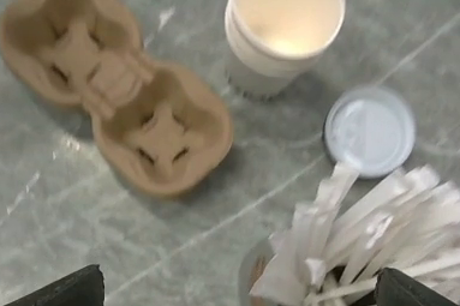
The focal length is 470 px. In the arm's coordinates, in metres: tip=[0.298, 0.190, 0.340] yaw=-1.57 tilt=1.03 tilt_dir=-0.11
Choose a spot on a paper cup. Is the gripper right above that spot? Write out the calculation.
Paper cup: pixel (285, 9)
Going straight down, the gripper lands at: (194, 280)
Gap right in the picture ≈ 0.064 m
Gap up in the picture ≈ 0.221 m
Picture right, in the arm's axes = (cos(yaw), sin(yaw)) = (cos(-1.57), sin(-1.57)) = (0.001, -1.000)
Picture up, in the arm's axes = (-sin(yaw), cos(yaw)) = (1.000, 0.001)
Move = gap right × picture right + gap up × picture up = 0.064 × (0.001, -1.000) + 0.221 × (1.000, 0.001) = (0.221, -0.064) m
Goal = tip + move = (0.298, 0.190) + (0.221, -0.064) = (0.519, 0.126) m
Distance to move = √(0.221² + (-0.064)²) = 0.230 m
Lined up (within 0.02 m)? 0.230 ≥ 0.02, so no
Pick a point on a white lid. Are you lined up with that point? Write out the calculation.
White lid: pixel (372, 132)
Going straight down, the gripper lands at: (194, 280)
Gap right in the picture ≈ 0.180 m
Gap up in the picture ≈ 0.153 m
Picture right, in the arm's axes = (cos(yaw), sin(yaw)) = (cos(-1.57), sin(-1.57)) = (0.001, -1.000)
Picture up, in the arm's axes = (-sin(yaw), cos(yaw)) = (1.000, 0.001)
Move = gap right × picture right + gap up × picture up = 0.180 × (0.001, -1.000) + 0.153 × (1.000, 0.001) = (0.153, -0.180) m
Goal = tip + move = (0.298, 0.190) + (0.153, -0.180) = (0.451, 0.010) m
Distance to move = √(0.153² + (-0.180)²) = 0.236 m
Lined up (within 0.02 m)? 0.236 ≥ 0.02, so no
